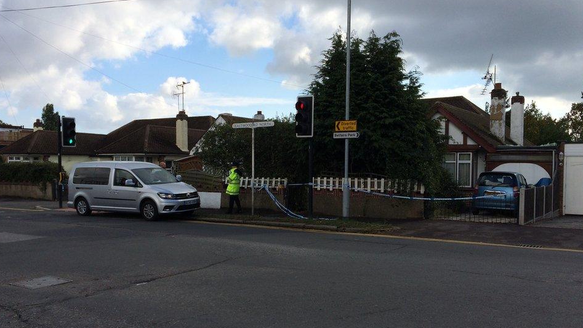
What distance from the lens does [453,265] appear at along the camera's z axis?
25.5 ft

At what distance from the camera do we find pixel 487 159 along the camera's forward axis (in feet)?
72.2

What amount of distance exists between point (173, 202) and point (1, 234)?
14.6ft

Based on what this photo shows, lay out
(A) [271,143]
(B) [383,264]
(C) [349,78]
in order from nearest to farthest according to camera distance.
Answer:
(B) [383,264], (C) [349,78], (A) [271,143]

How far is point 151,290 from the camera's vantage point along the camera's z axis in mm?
6370

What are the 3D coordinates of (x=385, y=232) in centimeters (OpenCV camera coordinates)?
(234, 171, 1171)

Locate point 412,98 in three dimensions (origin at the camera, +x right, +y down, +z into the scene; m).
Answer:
(3.84, -2.08, 14.94)

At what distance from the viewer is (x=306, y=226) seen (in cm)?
1262

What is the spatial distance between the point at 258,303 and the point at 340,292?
1.14 metres

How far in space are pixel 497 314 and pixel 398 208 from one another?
927 cm

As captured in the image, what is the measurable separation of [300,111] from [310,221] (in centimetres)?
304

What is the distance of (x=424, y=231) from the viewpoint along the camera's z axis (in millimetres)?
11776

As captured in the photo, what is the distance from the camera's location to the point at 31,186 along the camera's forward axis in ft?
86.0

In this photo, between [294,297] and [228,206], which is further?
[228,206]

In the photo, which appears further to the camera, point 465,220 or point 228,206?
point 228,206

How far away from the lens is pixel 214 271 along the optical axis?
24.7ft

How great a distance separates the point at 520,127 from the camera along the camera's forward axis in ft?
87.7

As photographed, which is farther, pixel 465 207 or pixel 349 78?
pixel 465 207

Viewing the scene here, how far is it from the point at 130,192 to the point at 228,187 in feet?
10.0

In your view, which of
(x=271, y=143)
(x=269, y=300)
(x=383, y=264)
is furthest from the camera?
(x=271, y=143)

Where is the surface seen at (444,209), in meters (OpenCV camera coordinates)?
(5.22, 1.55, 16.08)

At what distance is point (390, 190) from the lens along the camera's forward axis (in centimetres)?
1451

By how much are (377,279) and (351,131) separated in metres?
6.65
